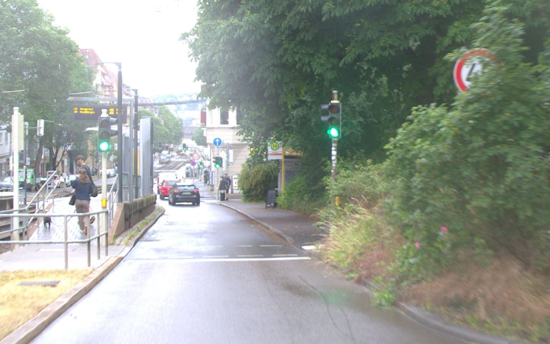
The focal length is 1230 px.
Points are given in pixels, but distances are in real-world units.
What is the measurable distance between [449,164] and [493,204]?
0.94m

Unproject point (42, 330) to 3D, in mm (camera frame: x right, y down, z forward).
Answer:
(-2229, 1516, 11795)

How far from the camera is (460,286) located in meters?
12.7

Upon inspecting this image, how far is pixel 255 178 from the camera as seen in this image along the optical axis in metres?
78.7

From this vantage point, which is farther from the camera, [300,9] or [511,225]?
[300,9]

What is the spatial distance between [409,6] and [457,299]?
21.2 meters

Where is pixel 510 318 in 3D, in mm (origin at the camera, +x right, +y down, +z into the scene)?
(2213, 1367, 11569)

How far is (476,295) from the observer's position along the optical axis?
12519mm

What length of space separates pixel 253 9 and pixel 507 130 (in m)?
20.9

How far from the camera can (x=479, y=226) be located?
1189cm

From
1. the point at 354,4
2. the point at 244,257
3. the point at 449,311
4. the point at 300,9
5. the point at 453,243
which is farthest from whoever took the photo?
the point at 300,9

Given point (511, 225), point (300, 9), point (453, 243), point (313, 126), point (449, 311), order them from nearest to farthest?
point (511, 225) → point (449, 311) → point (453, 243) → point (300, 9) → point (313, 126)

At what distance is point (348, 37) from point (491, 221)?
22382mm

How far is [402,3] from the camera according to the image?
94.2 ft

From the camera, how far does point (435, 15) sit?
27.9m

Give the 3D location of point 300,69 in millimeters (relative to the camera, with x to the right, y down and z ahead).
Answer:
(661, -2674, 32264)

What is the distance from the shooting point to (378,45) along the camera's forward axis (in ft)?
96.1

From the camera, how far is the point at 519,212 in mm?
11460

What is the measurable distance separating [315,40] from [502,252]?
18620 mm

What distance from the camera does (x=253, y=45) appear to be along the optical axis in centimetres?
3218

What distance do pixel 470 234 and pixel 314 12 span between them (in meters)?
17.8

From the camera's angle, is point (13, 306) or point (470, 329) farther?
point (13, 306)

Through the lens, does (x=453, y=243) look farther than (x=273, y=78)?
No
